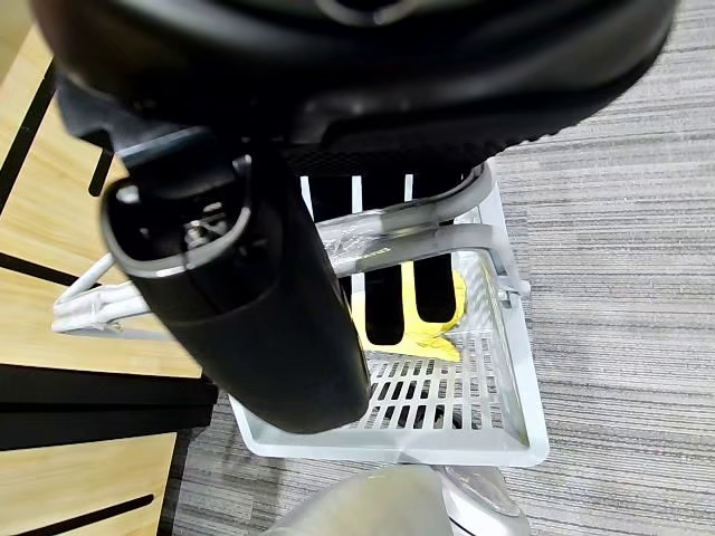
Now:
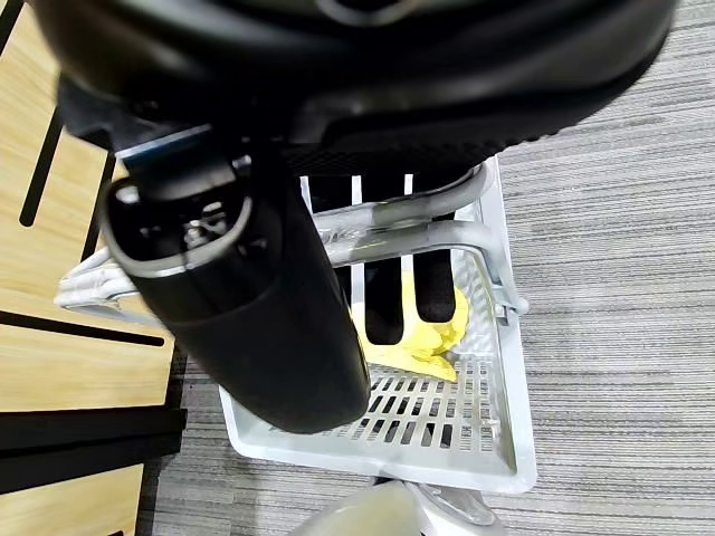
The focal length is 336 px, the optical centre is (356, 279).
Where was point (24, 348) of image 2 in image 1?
hidden
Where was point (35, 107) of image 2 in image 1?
hidden
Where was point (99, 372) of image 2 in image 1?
[147, 340]
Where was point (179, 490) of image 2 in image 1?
[206, 462]
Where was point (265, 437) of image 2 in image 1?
hidden
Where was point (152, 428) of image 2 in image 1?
[188, 399]
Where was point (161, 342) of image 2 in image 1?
hidden
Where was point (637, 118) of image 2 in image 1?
[700, 130]
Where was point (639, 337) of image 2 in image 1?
[686, 357]
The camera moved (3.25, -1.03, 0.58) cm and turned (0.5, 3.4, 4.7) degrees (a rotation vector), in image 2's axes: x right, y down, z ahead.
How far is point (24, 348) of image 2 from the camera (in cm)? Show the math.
Same point in image 1: hidden, so can't triangulate
Estimated depth ≈ 42.4 cm
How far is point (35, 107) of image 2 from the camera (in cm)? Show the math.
Same point in image 1: hidden, so can't triangulate
Estimated depth ≈ 46.4 cm
